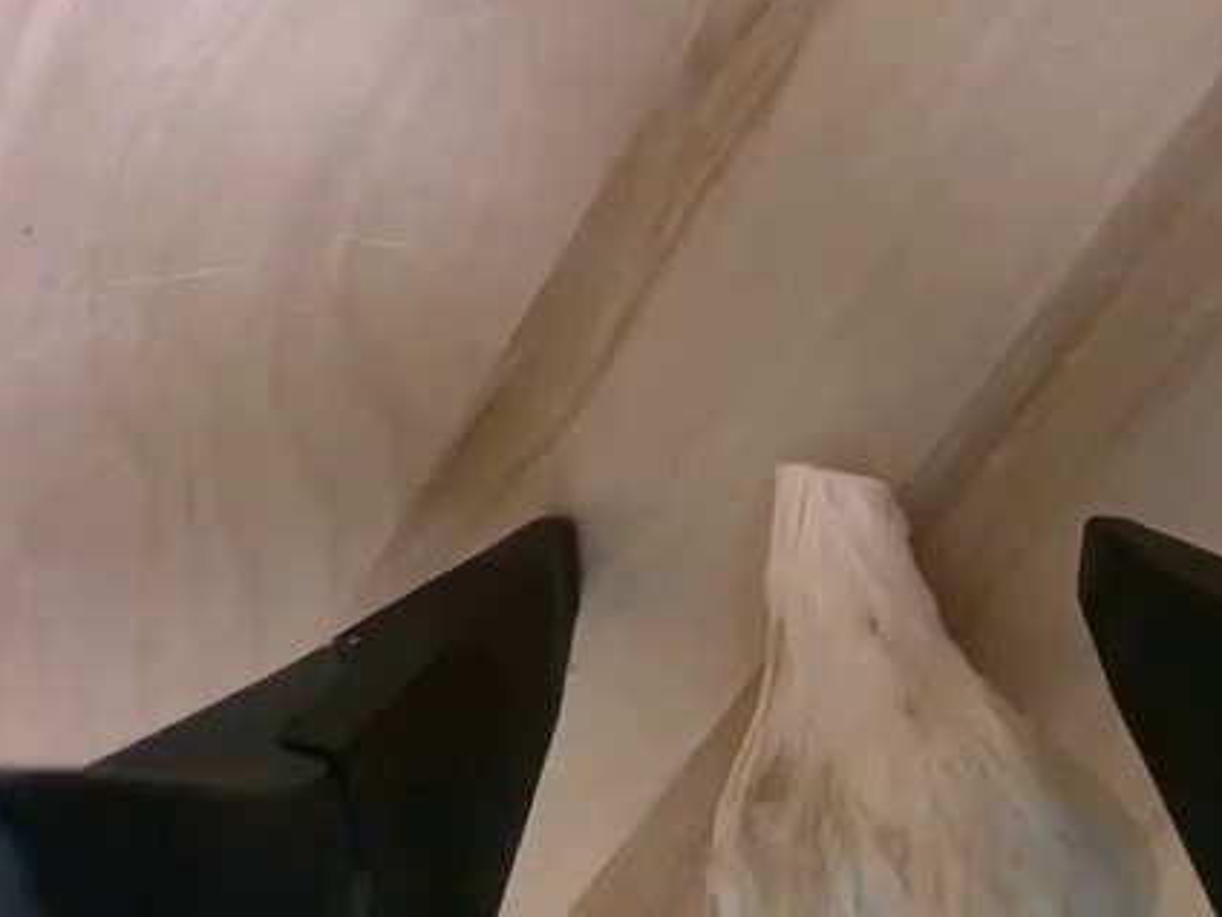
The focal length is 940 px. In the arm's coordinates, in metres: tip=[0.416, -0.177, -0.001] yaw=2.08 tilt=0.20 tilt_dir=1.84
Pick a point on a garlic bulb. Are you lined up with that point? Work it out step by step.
Garlic bulb: pixel (892, 814)
Where the gripper would land: (823, 570)
Error right in the picture ~ -0.002 m
Error up in the picture ~ -0.006 m
Picture right, in the arm's axes = (cos(yaw), sin(yaw)) = (cos(2.08), sin(2.08)) = (-0.487, 0.873)
Picture up, in the arm's axes = (-sin(yaw), cos(yaw)) = (-0.873, -0.487)
Move = error right * picture right + error up * picture up = -0.002 * (-0.487, 0.873) + (-0.006) * (-0.873, -0.487) = (0.006, 0.001) m
Target = tip + move = (0.416, -0.177) + (0.006, 0.001) = (0.422, -0.176) m
Distance to move = sqrt(0.006**2 + 0.001**2) = 0.006 m
Lined up (within 0.02 m)? 0.006 < 0.02, so yes
